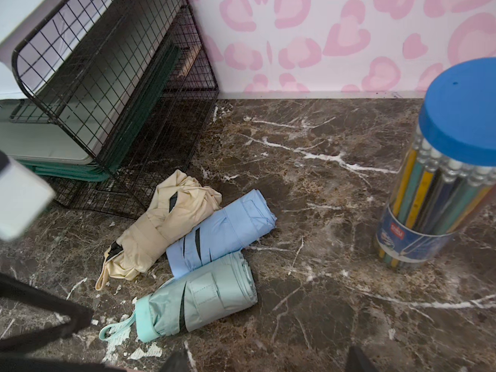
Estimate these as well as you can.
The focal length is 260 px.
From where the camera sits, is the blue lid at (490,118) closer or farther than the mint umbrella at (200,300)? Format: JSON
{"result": "closer"}
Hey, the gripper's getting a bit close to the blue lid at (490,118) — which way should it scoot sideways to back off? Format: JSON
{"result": "left"}
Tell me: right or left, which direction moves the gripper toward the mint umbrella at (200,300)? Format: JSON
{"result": "left"}
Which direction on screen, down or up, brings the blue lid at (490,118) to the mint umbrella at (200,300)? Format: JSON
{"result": "down"}
